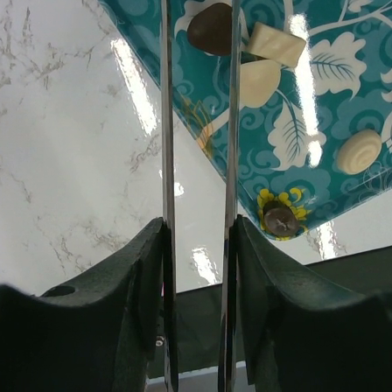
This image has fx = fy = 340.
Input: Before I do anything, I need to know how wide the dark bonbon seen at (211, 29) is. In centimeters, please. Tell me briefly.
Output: For the dark bonbon seen at (211, 29), the width is 2.8cm.
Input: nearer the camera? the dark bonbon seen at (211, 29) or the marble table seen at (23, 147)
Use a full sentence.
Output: Of the dark bonbon seen at (211, 29) and the marble table seen at (23, 147), the one in front from the camera's view is the dark bonbon.
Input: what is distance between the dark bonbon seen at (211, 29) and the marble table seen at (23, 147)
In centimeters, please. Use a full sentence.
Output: The dark bonbon seen at (211, 29) and the marble table seen at (23, 147) sit about 17.4cm from each other.
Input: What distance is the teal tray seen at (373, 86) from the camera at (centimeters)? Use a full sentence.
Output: The teal tray seen at (373, 86) appears at a camera distance of 25.2cm.
